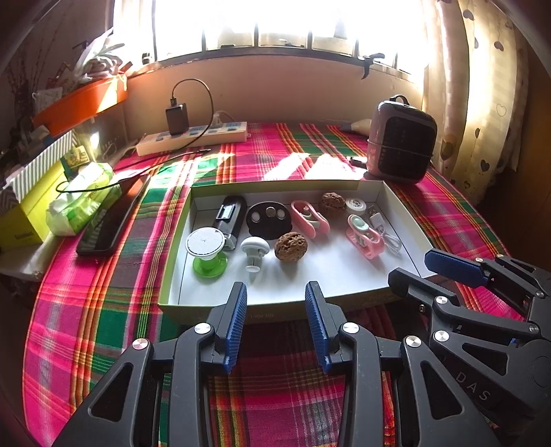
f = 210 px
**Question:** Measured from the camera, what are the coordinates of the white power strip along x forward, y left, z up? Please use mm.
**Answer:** (389, 86, 205)

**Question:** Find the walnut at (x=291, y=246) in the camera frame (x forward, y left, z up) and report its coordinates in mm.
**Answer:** (182, -14, -11)

